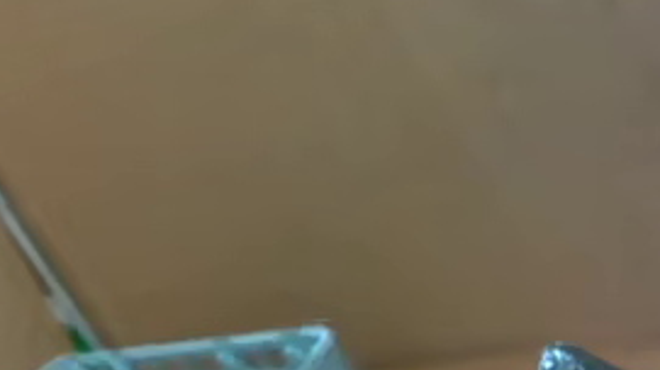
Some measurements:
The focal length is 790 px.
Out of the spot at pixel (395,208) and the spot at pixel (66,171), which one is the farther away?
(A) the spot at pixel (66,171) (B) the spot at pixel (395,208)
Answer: (A)
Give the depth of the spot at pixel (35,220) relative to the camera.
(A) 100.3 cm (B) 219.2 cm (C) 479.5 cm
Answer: (A)
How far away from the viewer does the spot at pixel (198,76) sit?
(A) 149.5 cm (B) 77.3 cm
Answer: (B)
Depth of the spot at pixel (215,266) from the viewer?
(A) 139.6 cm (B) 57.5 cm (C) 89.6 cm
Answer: (C)
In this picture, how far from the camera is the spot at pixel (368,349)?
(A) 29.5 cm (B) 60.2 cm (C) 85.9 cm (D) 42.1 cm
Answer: (C)
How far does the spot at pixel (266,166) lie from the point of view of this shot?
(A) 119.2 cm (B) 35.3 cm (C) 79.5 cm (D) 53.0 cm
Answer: (C)
